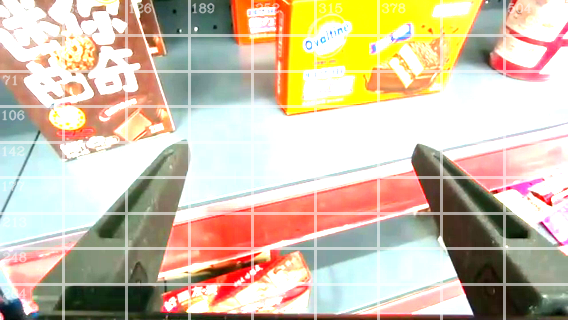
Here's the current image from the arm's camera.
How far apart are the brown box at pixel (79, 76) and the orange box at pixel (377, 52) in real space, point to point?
Around 0.239 m
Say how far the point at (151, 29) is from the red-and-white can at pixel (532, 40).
Around 0.427 m
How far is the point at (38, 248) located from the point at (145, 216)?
Around 0.165 m
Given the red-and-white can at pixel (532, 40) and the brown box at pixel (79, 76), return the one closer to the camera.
The brown box
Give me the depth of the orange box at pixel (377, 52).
Around 0.265 m
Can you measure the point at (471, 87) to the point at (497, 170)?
Around 0.110 m
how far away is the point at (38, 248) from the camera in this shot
Around 0.191 m
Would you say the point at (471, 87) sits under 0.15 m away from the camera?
No
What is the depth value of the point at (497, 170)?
Around 0.269 m
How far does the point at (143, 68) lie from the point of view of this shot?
Around 0.215 m
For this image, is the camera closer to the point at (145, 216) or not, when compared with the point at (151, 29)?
Yes
